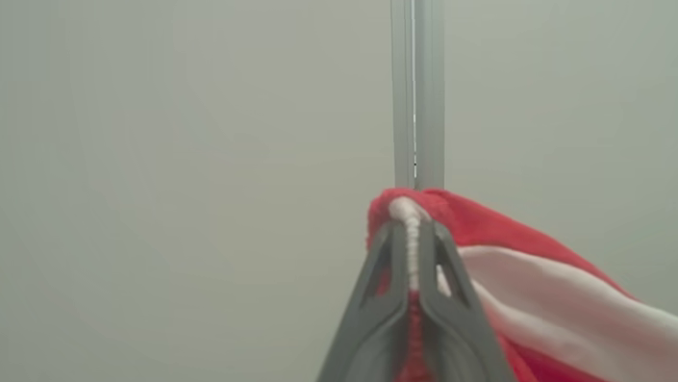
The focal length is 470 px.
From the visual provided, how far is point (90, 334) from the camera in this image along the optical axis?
0.490 meters

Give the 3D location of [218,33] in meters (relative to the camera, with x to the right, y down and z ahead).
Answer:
(-0.118, -0.156, 0.491)

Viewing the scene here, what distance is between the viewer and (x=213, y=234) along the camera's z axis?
516 mm

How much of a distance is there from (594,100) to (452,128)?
241mm

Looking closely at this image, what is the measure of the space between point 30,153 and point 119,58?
4.42 inches

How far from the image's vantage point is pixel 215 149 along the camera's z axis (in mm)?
506

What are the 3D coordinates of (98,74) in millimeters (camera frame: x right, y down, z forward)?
(-216, -106, 465)

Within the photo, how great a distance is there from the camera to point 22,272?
46.6 centimetres

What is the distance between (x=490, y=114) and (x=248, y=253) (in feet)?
1.121

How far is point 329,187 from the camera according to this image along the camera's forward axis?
0.550 meters

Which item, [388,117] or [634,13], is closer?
[388,117]

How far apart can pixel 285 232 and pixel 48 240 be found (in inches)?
8.35

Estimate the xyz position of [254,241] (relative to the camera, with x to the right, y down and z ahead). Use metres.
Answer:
(-0.087, 0.053, 0.530)

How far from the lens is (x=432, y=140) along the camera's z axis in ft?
1.939

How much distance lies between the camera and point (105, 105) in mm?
470

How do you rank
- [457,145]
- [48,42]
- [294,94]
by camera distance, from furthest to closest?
1. [457,145]
2. [294,94]
3. [48,42]

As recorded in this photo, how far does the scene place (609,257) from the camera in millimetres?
686

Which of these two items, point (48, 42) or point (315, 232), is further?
point (315, 232)

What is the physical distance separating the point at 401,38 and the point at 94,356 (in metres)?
0.455

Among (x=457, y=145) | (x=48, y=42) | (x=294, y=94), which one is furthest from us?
(x=457, y=145)

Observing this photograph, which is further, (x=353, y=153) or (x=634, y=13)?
(x=634, y=13)

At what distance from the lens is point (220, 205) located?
0.515m

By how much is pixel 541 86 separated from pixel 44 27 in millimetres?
556
